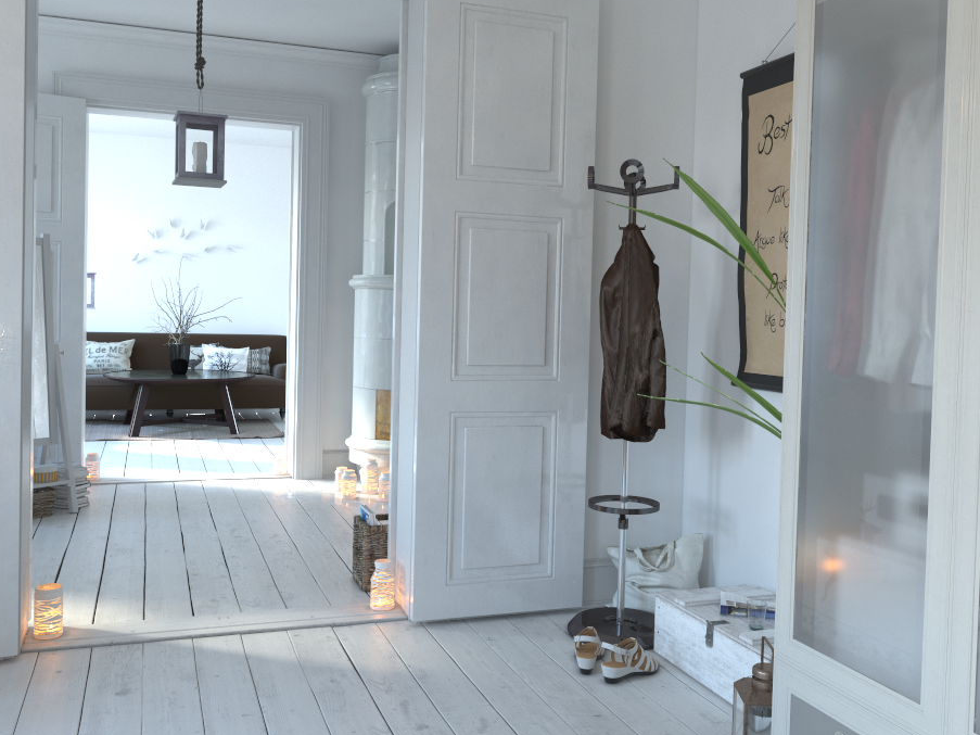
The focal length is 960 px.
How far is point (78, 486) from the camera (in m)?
5.291
